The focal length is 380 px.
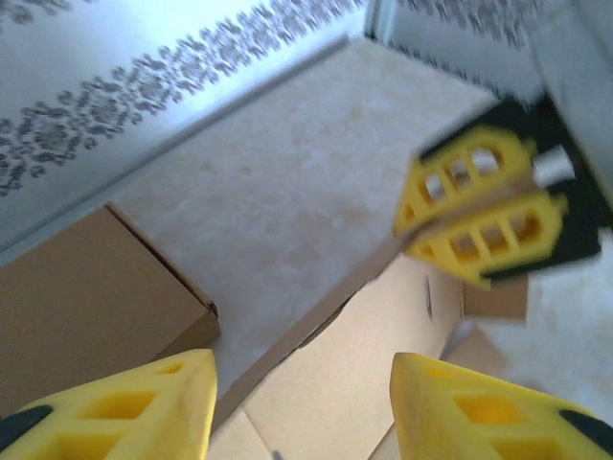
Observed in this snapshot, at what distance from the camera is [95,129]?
40.5 centimetres

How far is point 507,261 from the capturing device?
0.441 feet

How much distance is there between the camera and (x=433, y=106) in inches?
21.31

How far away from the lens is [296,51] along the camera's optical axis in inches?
23.10

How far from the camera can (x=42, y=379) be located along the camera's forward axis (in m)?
0.26

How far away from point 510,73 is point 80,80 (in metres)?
0.61

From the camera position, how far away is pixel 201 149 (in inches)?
18.55

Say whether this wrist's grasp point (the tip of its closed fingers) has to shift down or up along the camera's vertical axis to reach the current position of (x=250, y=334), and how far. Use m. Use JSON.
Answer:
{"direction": "down", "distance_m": 0.055}

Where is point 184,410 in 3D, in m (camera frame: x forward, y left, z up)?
(0.072, 0.022, -0.034)

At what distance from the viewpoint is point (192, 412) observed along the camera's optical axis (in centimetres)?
7.7

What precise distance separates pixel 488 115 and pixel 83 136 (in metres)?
0.41

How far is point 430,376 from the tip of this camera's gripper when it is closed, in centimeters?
3.1

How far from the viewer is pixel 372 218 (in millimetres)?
416

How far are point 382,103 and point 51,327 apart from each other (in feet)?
1.56

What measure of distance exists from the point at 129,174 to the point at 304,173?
20.9 cm

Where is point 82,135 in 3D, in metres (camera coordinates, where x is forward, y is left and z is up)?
(0.398, 0.232, 0.104)

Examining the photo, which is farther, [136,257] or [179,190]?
[179,190]

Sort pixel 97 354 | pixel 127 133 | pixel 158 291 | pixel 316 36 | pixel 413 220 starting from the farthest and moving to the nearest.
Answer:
1. pixel 316 36
2. pixel 127 133
3. pixel 158 291
4. pixel 97 354
5. pixel 413 220

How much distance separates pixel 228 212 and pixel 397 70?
378 millimetres

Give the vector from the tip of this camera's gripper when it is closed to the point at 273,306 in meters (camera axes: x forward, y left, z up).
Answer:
(0.256, 0.026, -0.033)

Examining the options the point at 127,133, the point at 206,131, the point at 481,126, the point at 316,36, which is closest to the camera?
the point at 481,126

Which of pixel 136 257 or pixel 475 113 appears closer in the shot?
pixel 475 113

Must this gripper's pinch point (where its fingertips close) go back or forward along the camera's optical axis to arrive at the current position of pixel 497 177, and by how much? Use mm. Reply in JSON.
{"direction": "forward", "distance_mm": 35}

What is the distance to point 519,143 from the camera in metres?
0.12

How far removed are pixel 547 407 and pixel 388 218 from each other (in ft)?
1.18

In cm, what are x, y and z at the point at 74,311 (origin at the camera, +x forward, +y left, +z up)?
(28.5, 17.3, -6.0)
